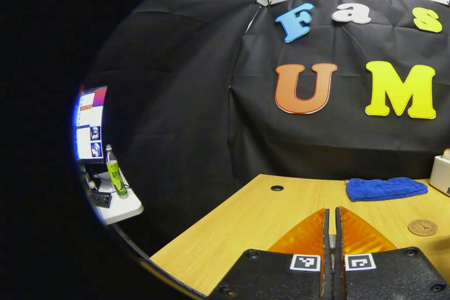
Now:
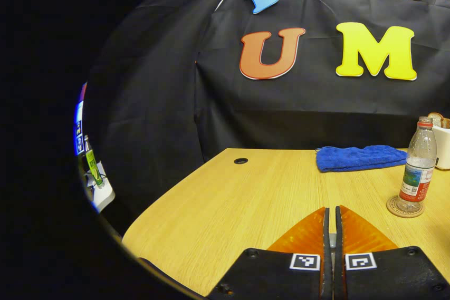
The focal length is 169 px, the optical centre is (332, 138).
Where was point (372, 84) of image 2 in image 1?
[396, 123]
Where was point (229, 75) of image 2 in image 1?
[263, 104]
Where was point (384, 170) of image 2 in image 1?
[405, 200]
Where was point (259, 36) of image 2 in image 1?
[293, 68]
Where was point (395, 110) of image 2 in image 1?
[416, 146]
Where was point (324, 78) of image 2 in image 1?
[354, 116]
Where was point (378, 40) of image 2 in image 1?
[403, 80]
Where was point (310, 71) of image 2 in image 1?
[342, 109]
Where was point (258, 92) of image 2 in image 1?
[293, 125]
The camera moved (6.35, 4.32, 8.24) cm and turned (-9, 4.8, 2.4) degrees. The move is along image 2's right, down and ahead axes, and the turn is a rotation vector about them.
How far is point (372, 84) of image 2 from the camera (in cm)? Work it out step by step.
In image 1: (396, 123)
Lens distortion: too large to triangulate
Depth by eye ≈ 62.2 cm
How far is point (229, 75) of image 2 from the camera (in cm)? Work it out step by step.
In image 1: (263, 104)
Lens distortion: too large to triangulate
Depth by eye ≈ 59.3 cm
